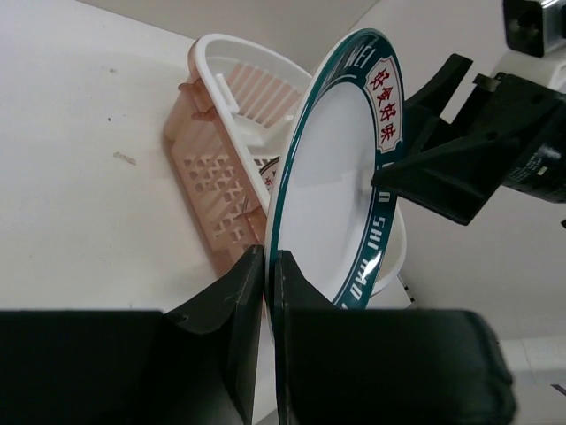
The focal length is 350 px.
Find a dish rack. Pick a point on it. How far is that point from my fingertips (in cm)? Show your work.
Where the fingertips would meet: at (268, 254), depth ≈ 14.9 cm
Dish rack: at (226, 126), depth ≈ 39.2 cm
Ahead = object depth - fingertip depth = 39.2 - 14.9 = 24.3 cm
Right of the fingertips ≈ -5.7 cm
Down from the fingertips ≈ -11.8 cm
Distance = √(ahead² + right² + down²) = √(24.3² + (-5.7)² + (-11.8)²) = 27.6 cm
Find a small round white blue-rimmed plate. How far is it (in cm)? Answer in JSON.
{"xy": [329, 217], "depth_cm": 23.3}
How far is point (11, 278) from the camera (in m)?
0.327
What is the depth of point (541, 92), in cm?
21.6
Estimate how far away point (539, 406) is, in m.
0.716
